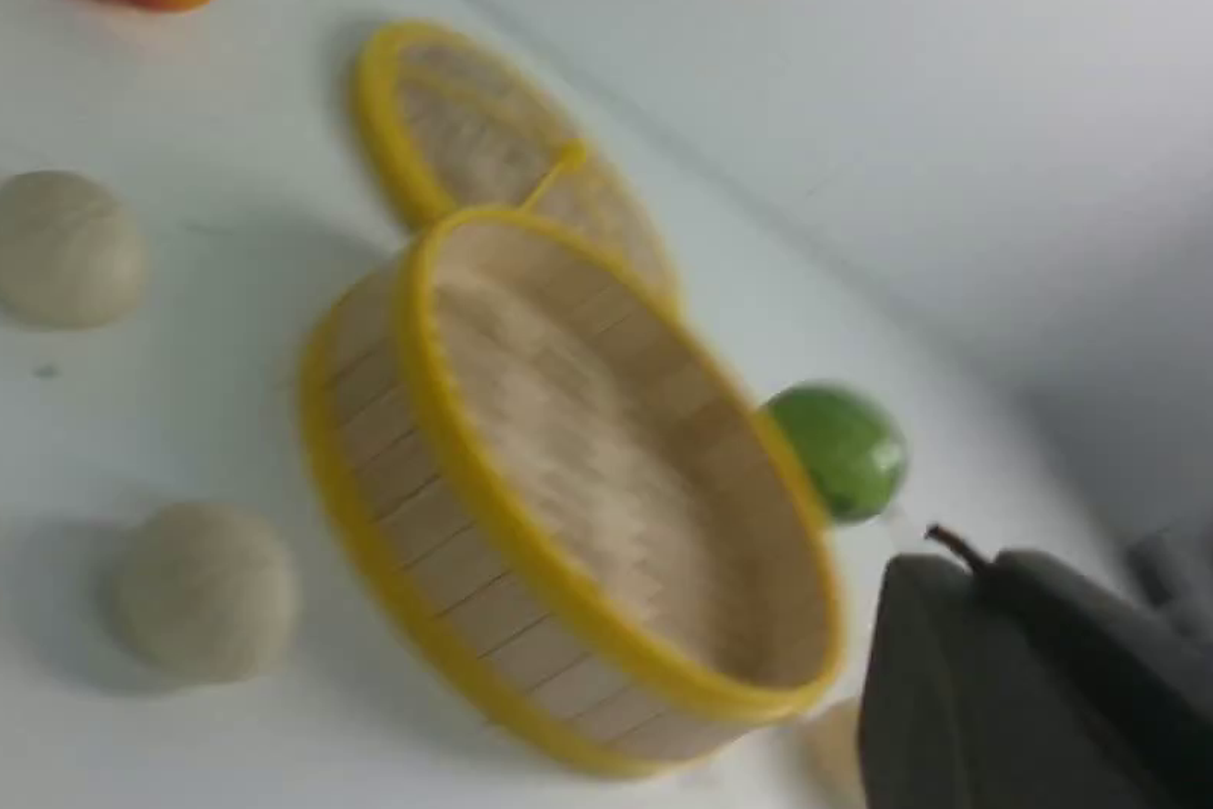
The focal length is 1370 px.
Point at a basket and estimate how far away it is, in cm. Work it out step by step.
Pixel: (415, 527)
Endpoints: (396, 263), (736, 738)
Size in pixels = sqrt((736 - 396)**2 + (738 - 263)**2) = 584 px
Real size ~ 19.1 cm
Distance = focal length * real size / size in pixels = 1370 * 19.1 / 584 = 44.8 cm
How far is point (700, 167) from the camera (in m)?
1.023
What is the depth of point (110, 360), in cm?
43.8
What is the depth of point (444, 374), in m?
0.421
